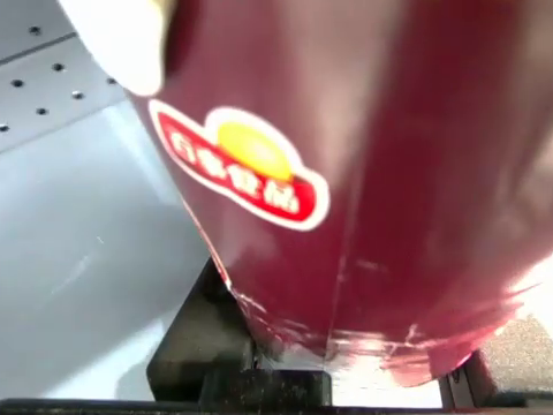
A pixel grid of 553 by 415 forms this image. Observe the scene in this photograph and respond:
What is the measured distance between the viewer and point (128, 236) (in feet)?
0.73

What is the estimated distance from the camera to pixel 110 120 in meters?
0.26

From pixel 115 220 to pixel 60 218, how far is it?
0.03m

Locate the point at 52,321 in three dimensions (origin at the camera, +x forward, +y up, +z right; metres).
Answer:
(0.203, -0.058, -0.113)

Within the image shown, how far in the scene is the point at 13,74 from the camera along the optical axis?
0.24 metres

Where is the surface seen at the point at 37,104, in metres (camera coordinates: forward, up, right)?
(0.254, 0.064, -0.148)

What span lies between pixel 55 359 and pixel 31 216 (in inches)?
3.22

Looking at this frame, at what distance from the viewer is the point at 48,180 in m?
0.24

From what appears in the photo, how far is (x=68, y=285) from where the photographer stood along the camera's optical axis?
21.1 centimetres

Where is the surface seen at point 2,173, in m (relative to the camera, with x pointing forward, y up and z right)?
(0.239, 0.020, -0.159)

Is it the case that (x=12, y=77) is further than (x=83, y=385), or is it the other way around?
(x=12, y=77)

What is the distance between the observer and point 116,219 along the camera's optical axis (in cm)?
22.8

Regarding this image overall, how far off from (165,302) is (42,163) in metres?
0.12

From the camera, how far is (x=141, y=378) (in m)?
0.19

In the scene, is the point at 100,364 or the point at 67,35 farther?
the point at 67,35

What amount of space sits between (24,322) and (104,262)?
4.5 cm

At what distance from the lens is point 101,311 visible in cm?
20.5

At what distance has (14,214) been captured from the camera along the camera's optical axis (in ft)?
0.75

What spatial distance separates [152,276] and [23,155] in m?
0.11

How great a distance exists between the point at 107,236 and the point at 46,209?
0.04 metres
